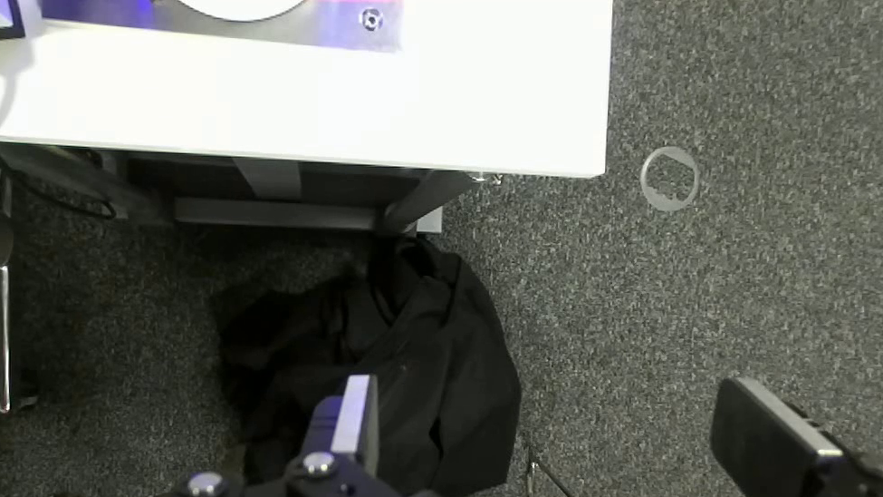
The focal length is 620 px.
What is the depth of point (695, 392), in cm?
140.4
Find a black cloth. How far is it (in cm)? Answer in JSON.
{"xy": [399, 325], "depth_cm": 115.5}
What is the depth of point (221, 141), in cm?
53.7
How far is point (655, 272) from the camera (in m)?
1.37
